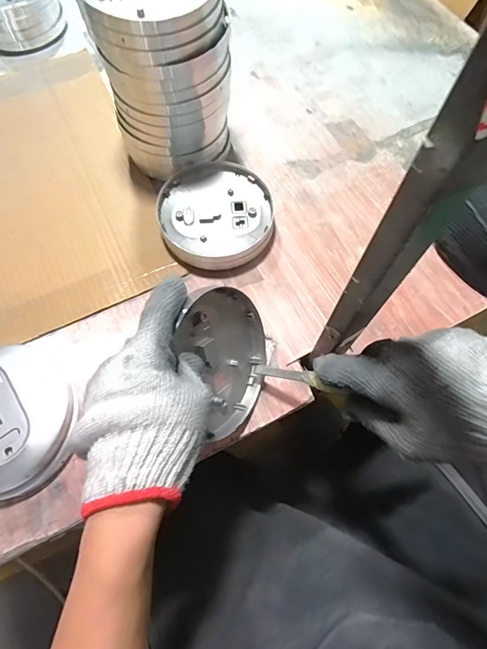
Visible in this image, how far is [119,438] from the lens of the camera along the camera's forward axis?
0.843 feet

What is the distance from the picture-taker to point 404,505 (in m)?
0.49

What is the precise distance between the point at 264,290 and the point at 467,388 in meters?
0.25

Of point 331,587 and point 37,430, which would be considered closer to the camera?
point 37,430

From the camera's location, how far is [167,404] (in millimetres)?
264

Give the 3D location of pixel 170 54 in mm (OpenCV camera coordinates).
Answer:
(-72, -269, 381)

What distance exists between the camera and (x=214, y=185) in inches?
19.17

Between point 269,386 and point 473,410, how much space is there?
20.2 centimetres

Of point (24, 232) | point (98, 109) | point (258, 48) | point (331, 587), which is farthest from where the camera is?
point (258, 48)

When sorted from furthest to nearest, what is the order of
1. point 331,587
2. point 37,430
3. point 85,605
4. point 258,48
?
point 258,48 > point 331,587 > point 37,430 > point 85,605

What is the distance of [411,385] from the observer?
26.5 centimetres

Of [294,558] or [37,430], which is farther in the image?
[294,558]

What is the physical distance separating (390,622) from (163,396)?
1.043 ft

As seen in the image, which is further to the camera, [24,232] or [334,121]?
[334,121]

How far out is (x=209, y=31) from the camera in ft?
1.24

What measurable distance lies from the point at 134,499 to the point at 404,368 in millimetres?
192

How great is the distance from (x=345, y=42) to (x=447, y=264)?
42.2 cm

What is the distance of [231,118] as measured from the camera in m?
0.54

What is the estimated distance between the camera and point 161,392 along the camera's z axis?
0.27m

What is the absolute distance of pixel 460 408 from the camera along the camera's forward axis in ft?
0.83

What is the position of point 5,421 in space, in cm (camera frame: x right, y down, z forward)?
(-21.6, 8.7, 36.7)

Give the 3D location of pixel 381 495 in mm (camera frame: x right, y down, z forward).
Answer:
(176, 216, 516)

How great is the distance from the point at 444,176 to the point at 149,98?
37.0cm
